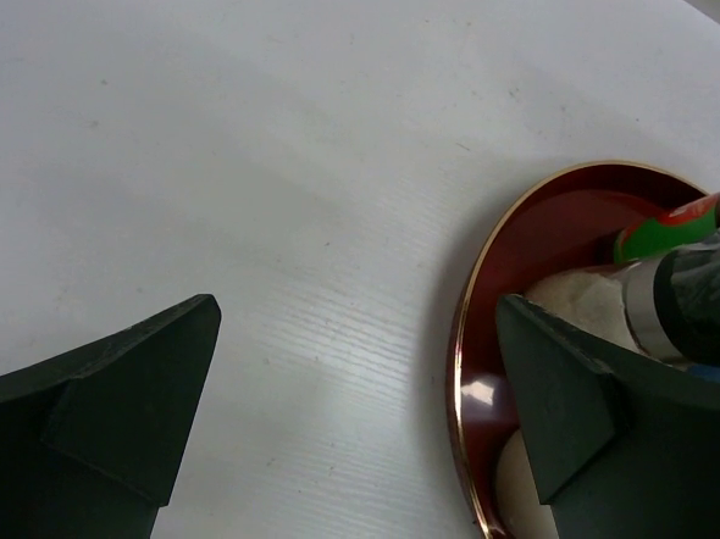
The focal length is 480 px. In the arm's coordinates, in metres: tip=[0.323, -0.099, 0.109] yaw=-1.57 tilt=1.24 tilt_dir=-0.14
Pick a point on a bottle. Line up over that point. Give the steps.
Bottle: pixel (687, 224)
Where the gripper would land: (288, 346)
Gap right in the picture ≈ 0.198 m
Gap up in the picture ≈ 0.065 m
Picture right, in the arm's axes = (cos(yaw), sin(yaw)) = (cos(-1.57), sin(-1.57)) = (0.001, -1.000)
Picture up, in the arm's axes = (-sin(yaw), cos(yaw)) = (1.000, 0.001)
Move = gap right · picture right + gap up · picture up = 0.198 · (0.001, -1.000) + 0.065 · (1.000, 0.001) = (0.065, -0.198) m
Target = tip + move = (0.323, -0.099) + (0.065, -0.198) = (0.388, -0.297) m
Distance to move = √(0.065² + (-0.198)²) = 0.208 m
Lined up before moving (within 0.02 m)? 0.208 ≥ 0.02, so no
